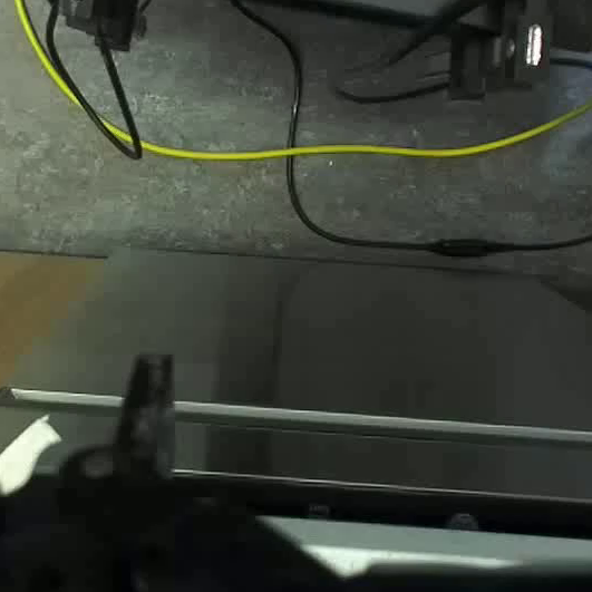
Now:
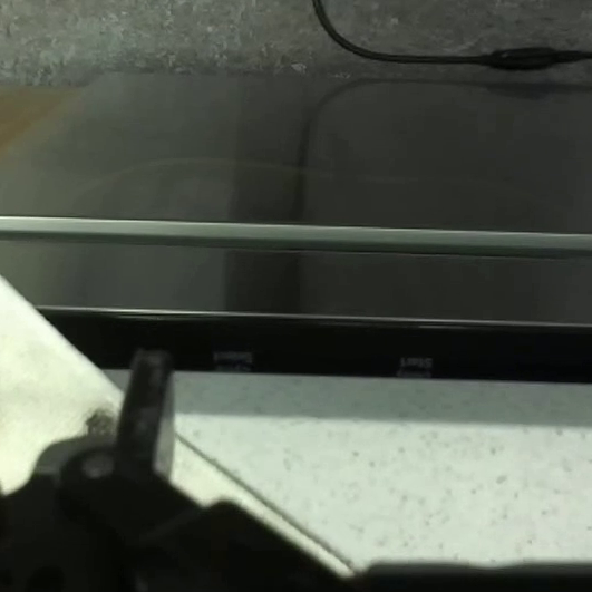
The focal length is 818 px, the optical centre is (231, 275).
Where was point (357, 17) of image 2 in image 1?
[326, 208]
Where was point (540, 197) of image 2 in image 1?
[429, 389]
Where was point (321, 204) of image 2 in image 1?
[274, 389]
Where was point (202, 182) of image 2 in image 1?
[192, 366]
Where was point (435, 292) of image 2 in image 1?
[337, 461]
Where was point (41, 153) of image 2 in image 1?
[75, 334]
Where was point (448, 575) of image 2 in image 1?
on the gripper
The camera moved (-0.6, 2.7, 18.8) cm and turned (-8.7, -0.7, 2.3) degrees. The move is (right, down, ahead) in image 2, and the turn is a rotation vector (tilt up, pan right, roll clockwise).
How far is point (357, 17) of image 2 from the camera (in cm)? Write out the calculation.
In image 1: (326, 208)
Lens distortion: small
With the camera's turn undone = (326, 208) rotated by (8.7, 0.7, -2.3) degrees = (333, 76)
Disparity in y = 76 − 17 = 59 px
Pixels from centre = 76 − 275 = -199 px
Depth = (focal length × move down − pixels from centre × move ahead) ÷ disparity = (818 × 2.7 − (-199) × 18.8) ÷ 59 = (2208.6 − (-3741.2)) ÷ 59 = 5949.8 ÷ 59 = 100.8 cm
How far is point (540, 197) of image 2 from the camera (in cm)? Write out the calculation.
In image 1: (429, 389)
Lens distortion: small
With the camera's turn undone = (429, 389) rotated by (8.7, 0.7, -2.3) degrees = (440, 256)
Disparity in x = 440 − 540 = -100 px
Pixels from centre = 440 − 231 = 209 px
Depth = (focal length × move right − pixels from centre × move ahead) ÷ disparity = (818 × (-0.6) − 209 × 18.8) ÷ (-100) = (-490.8 − 3929.2) ÷ (-100) = -4420 ÷ (-100) = 44.2 cm
